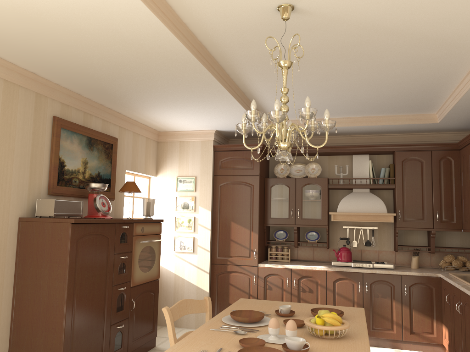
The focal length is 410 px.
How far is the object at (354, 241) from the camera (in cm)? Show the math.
Edge pixels: (355, 227), (355, 247)
True span ~ 25.6 cm
Apparent span = 247 - 227 = 20 px
Depth = focal length * true span / apparent span = 410 * 25.6 / 20 = 524.8 cm
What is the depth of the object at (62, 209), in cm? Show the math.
Edge pixels: (35, 208), (82, 209)
True span ~ 38.9 cm
Apparent span = sqrt((82 - 35)**2 + (209 - 208)**2) = 47 px
Depth = focal length * true span / apparent span = 410 * 38.9 / 47 = 339.3 cm
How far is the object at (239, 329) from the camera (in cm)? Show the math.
Edge pixels: (220, 326), (257, 331)
True span ~ 20.1 cm
Apparent span = sqrt((257 - 220)**2 + (331 - 326)**2) = 37 px
Depth = focal length * true span / apparent span = 410 * 20.1 / 37 = 222.7 cm
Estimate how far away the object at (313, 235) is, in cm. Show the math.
Edge pixels: (304, 236), (320, 236)
True span ~ 20.0 cm
Apparent span = 320 - 304 = 16 px
Depth = focal length * true span / apparent span = 410 * 20.0 / 16 = 512.5 cm
